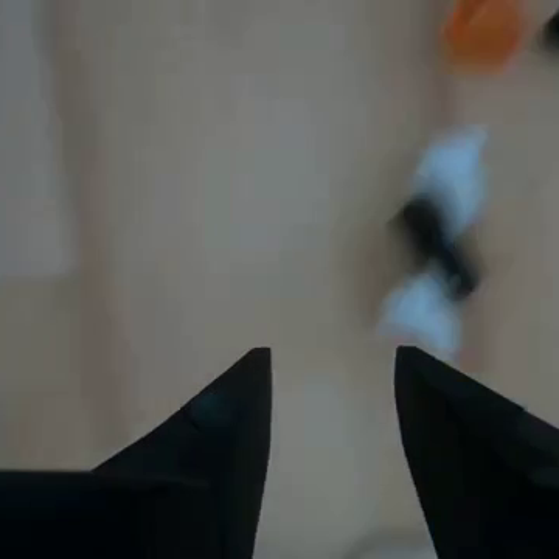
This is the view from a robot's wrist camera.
range to the white-and-black group @ (437, 233) from gripper tips: 72 mm.
